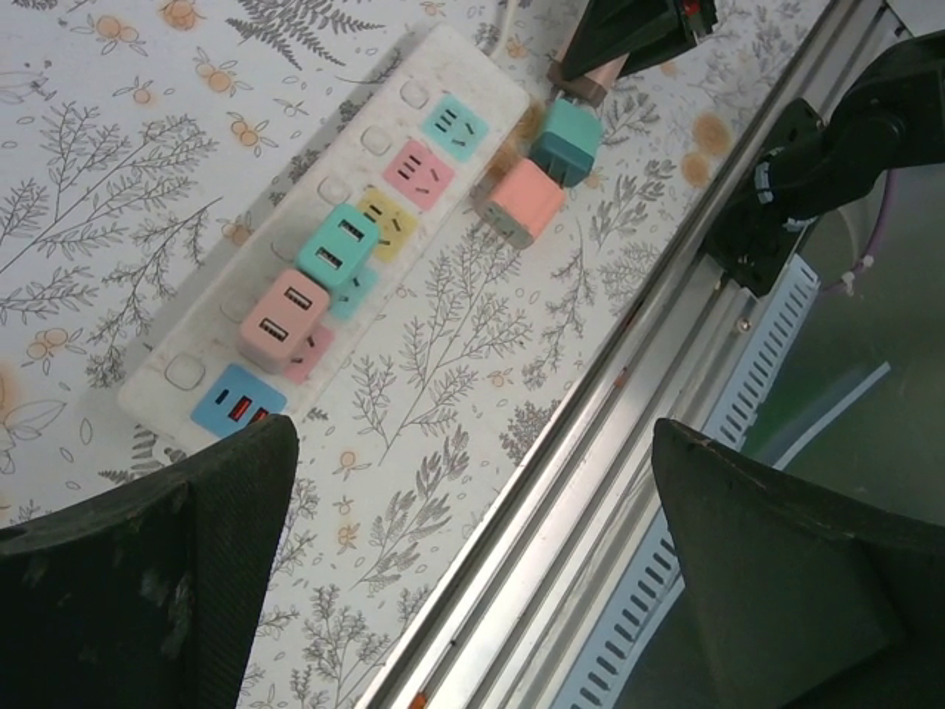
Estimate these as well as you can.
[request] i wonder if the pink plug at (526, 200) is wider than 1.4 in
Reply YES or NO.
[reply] YES.
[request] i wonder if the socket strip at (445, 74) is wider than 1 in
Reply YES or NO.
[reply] YES.
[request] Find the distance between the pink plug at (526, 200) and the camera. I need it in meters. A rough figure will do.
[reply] Roughly 0.37 m.
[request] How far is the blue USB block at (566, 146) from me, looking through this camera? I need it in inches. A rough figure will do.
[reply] Roughly 15 in.
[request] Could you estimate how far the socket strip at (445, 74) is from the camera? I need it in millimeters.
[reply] Roughly 360 mm.
